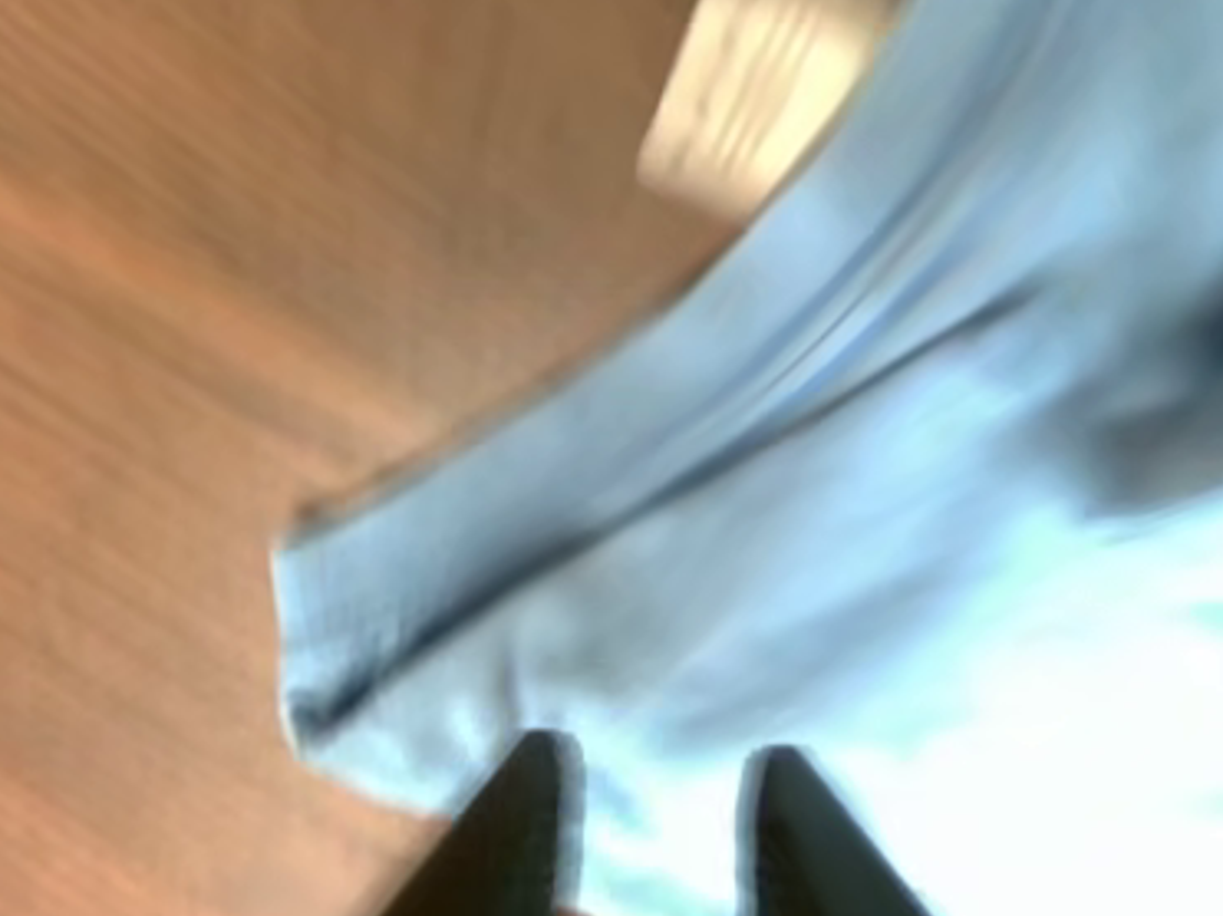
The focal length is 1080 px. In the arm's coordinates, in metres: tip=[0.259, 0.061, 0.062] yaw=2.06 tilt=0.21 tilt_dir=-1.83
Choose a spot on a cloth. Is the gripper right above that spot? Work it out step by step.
Cloth: pixel (1129, 492)
Spot straight below the gripper: (733, 485)
Error right in the picture ≈ 0.056 m
Error up in the picture ≈ 0.004 m
Picture right, in the arm's axes = (cos(yaw), sin(yaw)) = (cos(2.06), sin(2.06)) = (-0.470, 0.883)
Picture up, in the arm's axes = (-sin(yaw), cos(yaw)) = (-0.883, -0.470)
Move = error right × picture right + error up × picture up = 0.056 × (-0.470, 0.883) + 0.004 × (-0.883, -0.470) = (-0.030, 0.048) m
Goal = tip + move = (0.259, 0.061) + (-0.030, 0.048) = (0.229, 0.109) m
Length of the move = √((-0.030)² + 0.048²) = 0.057 m
Lined up (within 0.02 m)? 0.057 ≥ 0.02, so no
